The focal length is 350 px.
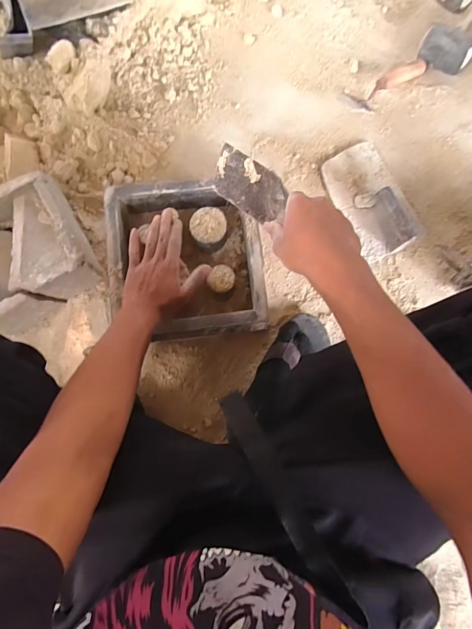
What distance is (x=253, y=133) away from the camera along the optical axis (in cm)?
70.7

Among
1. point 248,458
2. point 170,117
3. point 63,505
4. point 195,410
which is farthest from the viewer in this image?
point 170,117

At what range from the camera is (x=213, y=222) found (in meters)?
0.550

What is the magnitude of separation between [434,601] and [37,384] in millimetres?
467

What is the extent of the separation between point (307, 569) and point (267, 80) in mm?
817

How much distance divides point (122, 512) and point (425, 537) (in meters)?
0.300

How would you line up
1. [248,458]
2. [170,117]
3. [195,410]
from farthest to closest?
[170,117]
[195,410]
[248,458]

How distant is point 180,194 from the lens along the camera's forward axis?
0.570 m

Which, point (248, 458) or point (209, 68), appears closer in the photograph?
point (248, 458)

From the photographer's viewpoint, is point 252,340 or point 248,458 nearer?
point 248,458

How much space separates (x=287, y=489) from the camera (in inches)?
12.73

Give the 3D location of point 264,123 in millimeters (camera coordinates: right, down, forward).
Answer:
(57, -387, 708)

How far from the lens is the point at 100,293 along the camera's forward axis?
65.6 centimetres

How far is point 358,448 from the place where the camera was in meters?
0.351

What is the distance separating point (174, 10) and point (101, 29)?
0.510 ft

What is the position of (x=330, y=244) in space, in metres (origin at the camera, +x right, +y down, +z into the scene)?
(0.089, -0.066, 0.330)

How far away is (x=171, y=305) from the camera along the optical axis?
1.677 feet

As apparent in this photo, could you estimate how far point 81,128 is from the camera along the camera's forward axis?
660 millimetres

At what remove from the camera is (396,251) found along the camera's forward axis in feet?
2.201

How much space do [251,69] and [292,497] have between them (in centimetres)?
78.6

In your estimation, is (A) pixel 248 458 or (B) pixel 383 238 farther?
(B) pixel 383 238

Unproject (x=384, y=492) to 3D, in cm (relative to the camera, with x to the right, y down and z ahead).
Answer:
(14.8, 17.7, 34.7)

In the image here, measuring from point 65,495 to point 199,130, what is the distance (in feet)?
2.237
